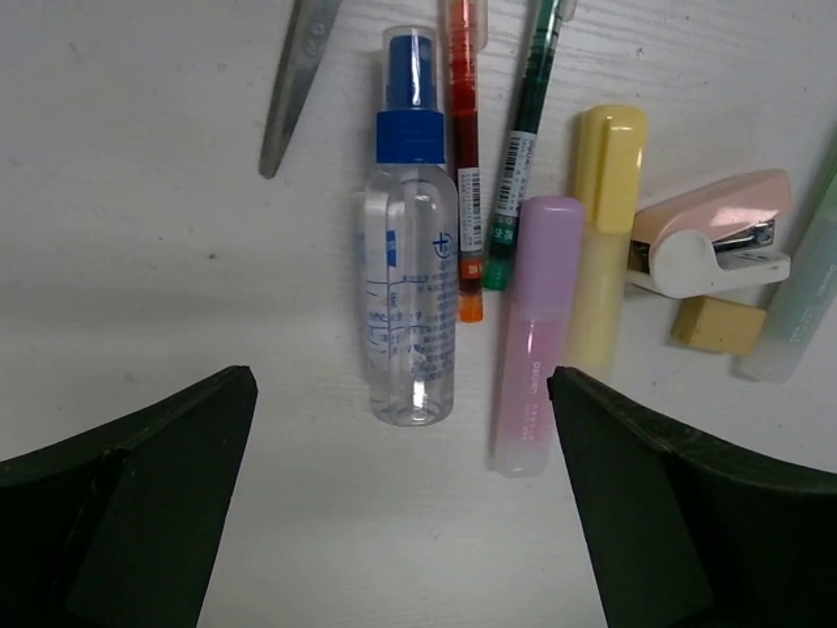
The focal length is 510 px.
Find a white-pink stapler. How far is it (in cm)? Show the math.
Pixel: (696, 242)
Edges: (631, 250), (774, 225)
Span in pixels = √((774 - 631)² + (250 - 225)²) = 145 px
Actual span ≈ 5.5 cm
Depth = focal length × actual span / span in pixels = 510 × 5.5 / 145 = 19.3 cm
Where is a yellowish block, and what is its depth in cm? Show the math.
Pixel: (719, 326)
Edges: (677, 316), (759, 335)
Span in pixels = √((759 - 677)² + (335 - 316)²) = 84 px
Actual span ≈ 3.7 cm
Depth = focal length × actual span / span in pixels = 510 × 3.7 / 84 = 22.5 cm
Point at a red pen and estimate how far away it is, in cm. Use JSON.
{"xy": [466, 35], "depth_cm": 17.0}
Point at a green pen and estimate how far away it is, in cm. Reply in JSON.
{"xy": [504, 229], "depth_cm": 19.0}
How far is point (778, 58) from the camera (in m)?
0.197
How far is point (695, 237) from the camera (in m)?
0.185
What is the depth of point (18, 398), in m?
0.184
